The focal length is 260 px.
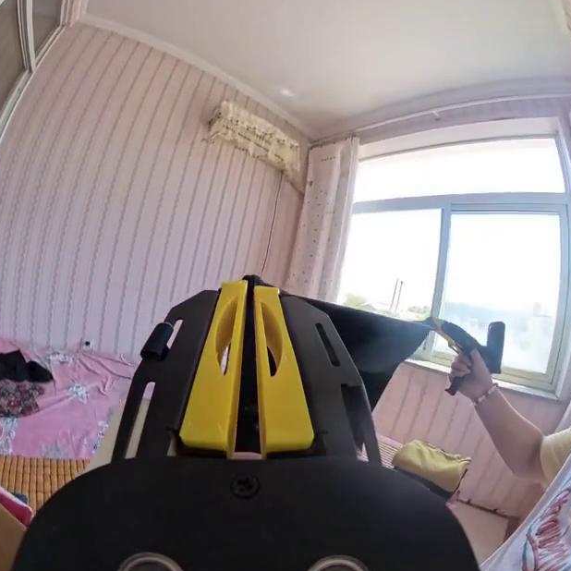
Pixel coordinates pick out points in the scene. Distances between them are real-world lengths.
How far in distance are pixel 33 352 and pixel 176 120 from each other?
207.4 cm

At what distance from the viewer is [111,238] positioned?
1.602 metres

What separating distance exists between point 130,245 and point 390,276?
213.3 centimetres

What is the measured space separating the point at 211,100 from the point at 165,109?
18.75 inches

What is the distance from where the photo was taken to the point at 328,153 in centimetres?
270.5

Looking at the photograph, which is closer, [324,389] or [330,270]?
[324,389]

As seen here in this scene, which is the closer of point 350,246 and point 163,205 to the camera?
point 163,205

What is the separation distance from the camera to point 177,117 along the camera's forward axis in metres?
1.824

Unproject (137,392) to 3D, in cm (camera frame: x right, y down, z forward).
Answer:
(-4.3, 3.2, 6.5)

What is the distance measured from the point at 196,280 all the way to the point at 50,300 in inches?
45.98

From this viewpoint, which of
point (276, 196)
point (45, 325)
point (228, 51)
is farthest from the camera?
point (276, 196)

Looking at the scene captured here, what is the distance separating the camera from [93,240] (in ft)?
4.976

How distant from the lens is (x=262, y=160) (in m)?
2.463

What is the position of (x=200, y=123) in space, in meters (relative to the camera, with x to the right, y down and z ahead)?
(-0.725, -1.441, 1.963)

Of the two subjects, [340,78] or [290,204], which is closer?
[340,78]

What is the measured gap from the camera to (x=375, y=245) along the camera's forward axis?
237.4 cm

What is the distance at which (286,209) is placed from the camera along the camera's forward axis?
271.9 cm

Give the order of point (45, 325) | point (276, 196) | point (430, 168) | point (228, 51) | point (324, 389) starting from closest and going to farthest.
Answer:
point (324, 389) → point (45, 325) → point (228, 51) → point (430, 168) → point (276, 196)

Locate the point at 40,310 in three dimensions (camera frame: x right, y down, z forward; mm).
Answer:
(-1657, 181, 1266)

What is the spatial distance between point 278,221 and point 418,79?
1928 mm

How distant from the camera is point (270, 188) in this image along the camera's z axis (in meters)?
2.557

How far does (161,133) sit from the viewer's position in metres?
1.751

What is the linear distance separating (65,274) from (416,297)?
104.41 inches
